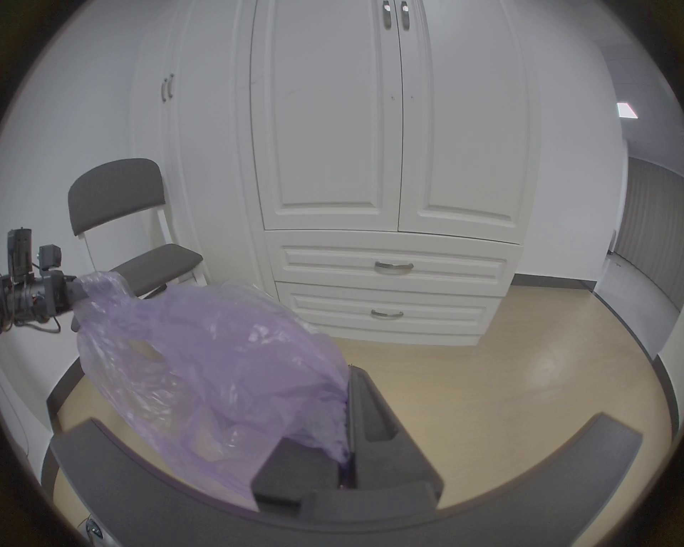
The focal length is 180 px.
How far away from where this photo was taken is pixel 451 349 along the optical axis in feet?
2.104

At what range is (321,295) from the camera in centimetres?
63.1

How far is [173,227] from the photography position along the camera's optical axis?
2.013 feet

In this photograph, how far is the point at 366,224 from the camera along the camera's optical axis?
1.596 ft

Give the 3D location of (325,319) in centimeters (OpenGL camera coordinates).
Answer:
(-6.0, -17.0, -68.5)

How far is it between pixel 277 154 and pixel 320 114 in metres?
0.153

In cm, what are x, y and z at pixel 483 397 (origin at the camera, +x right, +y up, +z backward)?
(46.8, -40.8, -44.2)

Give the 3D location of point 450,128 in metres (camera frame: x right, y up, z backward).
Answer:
(0.261, 0.347, -0.329)

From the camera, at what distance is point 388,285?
55.8 cm

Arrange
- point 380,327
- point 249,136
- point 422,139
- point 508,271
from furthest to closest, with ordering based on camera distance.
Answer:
point 380,327 → point 508,271 → point 249,136 → point 422,139

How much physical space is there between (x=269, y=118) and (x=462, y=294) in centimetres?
76.3

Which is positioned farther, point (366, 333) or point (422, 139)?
point (366, 333)

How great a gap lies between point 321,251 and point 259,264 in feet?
0.796

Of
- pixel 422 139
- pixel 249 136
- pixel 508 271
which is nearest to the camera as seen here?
pixel 422 139

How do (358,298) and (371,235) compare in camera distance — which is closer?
(371,235)

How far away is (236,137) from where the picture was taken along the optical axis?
0.415 meters

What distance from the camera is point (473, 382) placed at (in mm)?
500

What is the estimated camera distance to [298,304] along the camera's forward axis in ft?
2.212

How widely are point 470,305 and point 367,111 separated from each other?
642mm

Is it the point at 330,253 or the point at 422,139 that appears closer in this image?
the point at 422,139

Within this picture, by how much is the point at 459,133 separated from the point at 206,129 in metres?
0.726

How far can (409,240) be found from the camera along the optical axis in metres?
0.479

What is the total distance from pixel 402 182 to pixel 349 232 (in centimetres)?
19.1
